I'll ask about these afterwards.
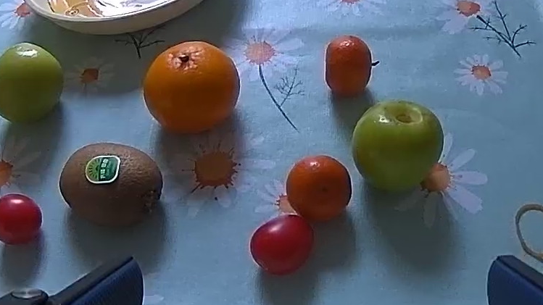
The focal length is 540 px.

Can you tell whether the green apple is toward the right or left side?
right
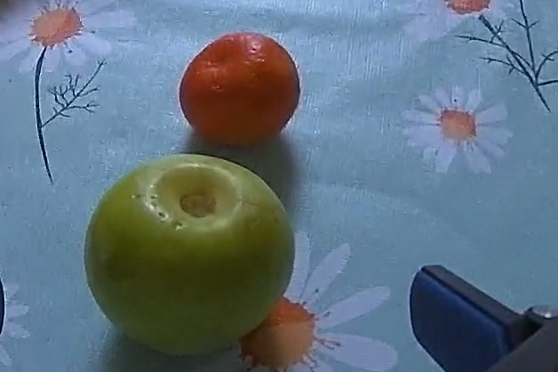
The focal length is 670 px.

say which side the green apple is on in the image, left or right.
left
